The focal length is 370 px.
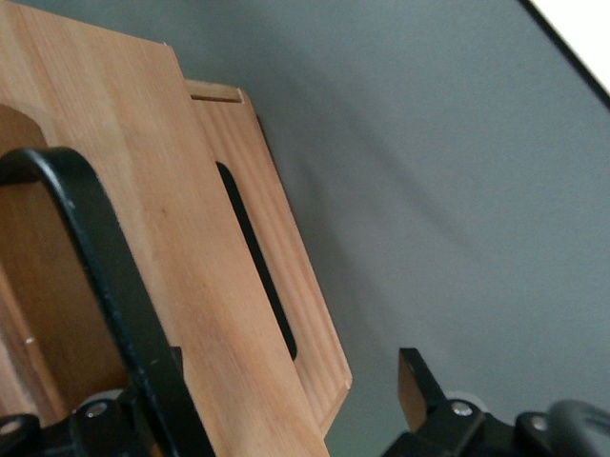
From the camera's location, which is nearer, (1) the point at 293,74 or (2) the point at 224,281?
(2) the point at 224,281

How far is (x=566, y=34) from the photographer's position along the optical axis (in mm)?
262

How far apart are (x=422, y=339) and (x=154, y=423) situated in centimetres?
31.3

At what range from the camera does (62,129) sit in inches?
5.72

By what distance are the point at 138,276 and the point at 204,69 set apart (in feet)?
1.14

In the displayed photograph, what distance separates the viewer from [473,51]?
0.29 m

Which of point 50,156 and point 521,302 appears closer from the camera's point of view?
point 50,156

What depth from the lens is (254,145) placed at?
0.36 metres

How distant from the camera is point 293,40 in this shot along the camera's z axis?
0.35m

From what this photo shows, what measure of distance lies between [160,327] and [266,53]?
32.2 cm

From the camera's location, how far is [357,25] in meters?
0.32

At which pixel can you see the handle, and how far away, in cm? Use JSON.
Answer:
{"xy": [100, 275], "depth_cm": 9.8}

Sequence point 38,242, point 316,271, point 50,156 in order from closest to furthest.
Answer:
1. point 50,156
2. point 38,242
3. point 316,271

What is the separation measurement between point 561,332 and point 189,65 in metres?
0.45

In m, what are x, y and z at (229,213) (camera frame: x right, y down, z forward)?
(-0.049, -0.009, 0.224)

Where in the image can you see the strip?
(257,253)

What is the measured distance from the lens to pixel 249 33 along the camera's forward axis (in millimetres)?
362

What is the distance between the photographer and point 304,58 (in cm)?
34.6

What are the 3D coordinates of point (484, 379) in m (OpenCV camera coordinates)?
(0.170, 0.146, 0.352)

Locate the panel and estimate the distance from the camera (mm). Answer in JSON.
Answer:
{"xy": [171, 248], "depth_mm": 178}
